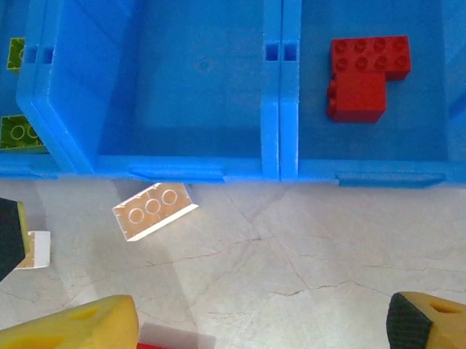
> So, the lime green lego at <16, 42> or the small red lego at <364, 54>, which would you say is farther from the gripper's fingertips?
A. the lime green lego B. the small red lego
A
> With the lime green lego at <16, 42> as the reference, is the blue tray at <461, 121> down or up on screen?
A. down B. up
A
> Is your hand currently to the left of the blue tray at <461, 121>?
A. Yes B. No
A
